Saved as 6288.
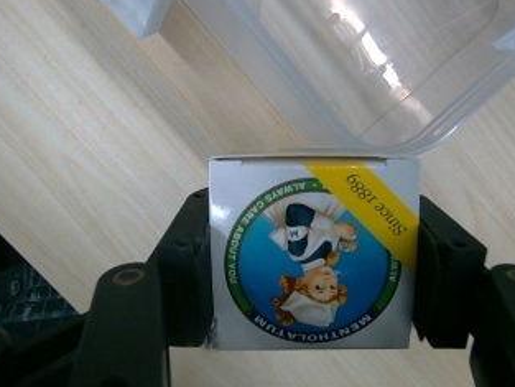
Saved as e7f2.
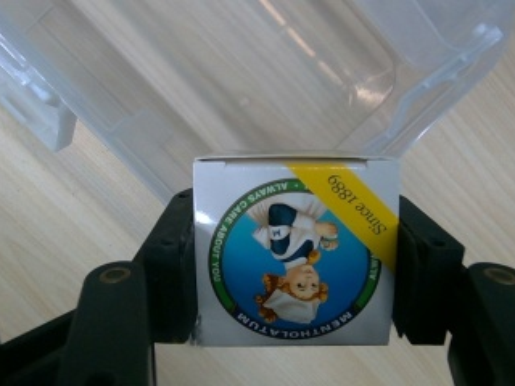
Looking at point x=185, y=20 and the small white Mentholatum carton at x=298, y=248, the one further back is point x=185, y=20.
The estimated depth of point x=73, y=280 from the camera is 0.259 m.
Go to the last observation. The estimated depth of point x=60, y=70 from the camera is 0.247 m.
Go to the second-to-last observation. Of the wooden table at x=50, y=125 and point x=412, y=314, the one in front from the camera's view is point x=412, y=314.
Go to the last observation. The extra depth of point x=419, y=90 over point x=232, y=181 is 0.196 m.
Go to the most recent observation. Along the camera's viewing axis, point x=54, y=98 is 0.156 m out.
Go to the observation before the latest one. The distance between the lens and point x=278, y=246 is 0.074 m.
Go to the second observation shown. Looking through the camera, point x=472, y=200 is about 0.278 m away.
